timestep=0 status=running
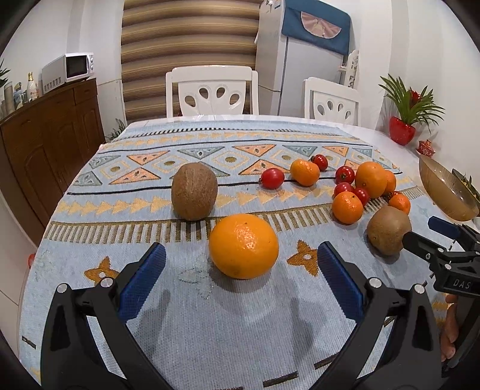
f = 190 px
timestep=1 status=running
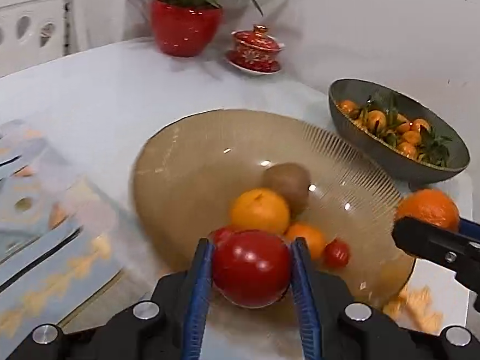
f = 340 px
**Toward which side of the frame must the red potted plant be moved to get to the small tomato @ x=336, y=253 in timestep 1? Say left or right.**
right

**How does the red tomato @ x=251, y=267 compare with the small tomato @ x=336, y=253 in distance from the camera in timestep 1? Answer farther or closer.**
closer

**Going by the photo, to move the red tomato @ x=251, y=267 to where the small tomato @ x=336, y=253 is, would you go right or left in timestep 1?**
right

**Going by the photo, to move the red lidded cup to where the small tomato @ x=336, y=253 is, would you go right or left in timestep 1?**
right

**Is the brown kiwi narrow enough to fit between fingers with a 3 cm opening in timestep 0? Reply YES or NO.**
NO

